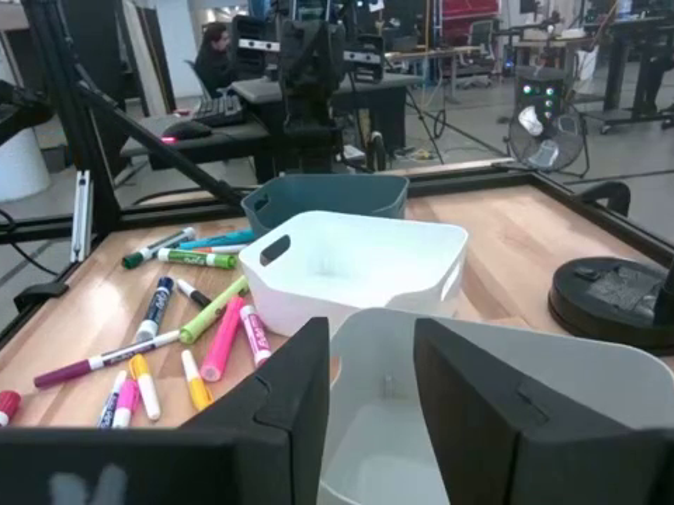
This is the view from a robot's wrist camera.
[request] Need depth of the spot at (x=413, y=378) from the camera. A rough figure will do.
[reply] about 35 cm
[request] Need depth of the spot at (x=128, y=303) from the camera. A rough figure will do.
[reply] about 53 cm
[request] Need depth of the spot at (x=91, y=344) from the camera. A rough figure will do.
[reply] about 46 cm
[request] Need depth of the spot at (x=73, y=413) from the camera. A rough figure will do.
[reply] about 37 cm
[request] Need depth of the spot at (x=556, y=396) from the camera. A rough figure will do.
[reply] about 7 cm
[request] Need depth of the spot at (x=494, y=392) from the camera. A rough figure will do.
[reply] about 7 cm
